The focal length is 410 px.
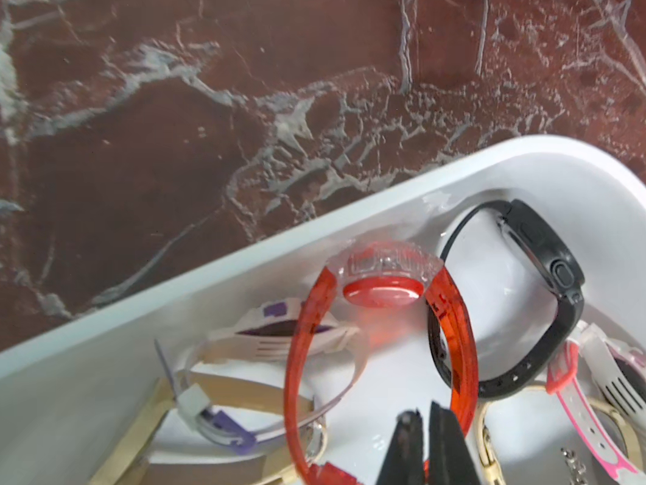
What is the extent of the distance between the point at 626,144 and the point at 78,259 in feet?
0.88

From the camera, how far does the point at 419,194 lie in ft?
0.41

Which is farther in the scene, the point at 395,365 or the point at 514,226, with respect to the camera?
the point at 395,365

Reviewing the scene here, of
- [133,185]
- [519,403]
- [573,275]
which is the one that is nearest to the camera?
[573,275]

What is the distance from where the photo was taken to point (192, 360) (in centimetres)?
15.5

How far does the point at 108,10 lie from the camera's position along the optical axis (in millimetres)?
208

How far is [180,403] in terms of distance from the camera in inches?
5.88

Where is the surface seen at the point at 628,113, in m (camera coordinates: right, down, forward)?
(0.170, -0.067, 0.190)

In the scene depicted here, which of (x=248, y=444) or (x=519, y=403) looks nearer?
(x=248, y=444)

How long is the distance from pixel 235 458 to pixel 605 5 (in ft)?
0.93

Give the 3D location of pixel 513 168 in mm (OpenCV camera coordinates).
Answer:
(68, -24, 133)

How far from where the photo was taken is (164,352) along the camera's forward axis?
0.16 meters

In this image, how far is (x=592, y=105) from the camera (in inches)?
7.54

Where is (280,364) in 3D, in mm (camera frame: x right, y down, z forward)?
(-14, 46, 184)

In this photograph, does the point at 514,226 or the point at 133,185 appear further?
the point at 133,185

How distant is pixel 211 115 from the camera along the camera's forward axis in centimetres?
20.1

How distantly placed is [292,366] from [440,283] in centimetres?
5.6

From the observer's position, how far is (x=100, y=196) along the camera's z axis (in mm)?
200

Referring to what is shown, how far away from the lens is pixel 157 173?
20.0 cm

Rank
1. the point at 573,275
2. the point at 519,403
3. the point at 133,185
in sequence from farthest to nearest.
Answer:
the point at 133,185
the point at 519,403
the point at 573,275

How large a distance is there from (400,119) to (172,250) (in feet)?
0.38

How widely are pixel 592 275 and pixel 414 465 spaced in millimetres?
140

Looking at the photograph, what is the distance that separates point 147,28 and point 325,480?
193 millimetres
